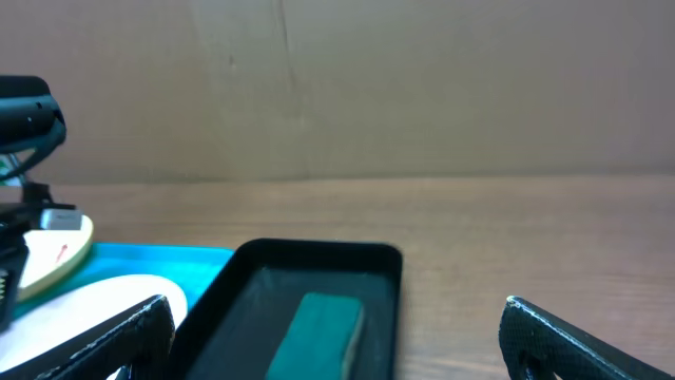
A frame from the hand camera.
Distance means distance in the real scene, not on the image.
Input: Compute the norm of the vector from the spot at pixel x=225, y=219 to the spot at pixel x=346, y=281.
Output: roughly 0.260 m
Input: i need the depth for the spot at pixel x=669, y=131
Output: roughly 0.505 m
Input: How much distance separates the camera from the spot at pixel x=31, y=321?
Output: roughly 0.345 m
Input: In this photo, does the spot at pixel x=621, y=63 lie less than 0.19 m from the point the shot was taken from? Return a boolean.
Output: false
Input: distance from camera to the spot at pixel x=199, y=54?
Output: roughly 0.591 m
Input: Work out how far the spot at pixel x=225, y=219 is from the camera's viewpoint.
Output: roughly 0.549 m
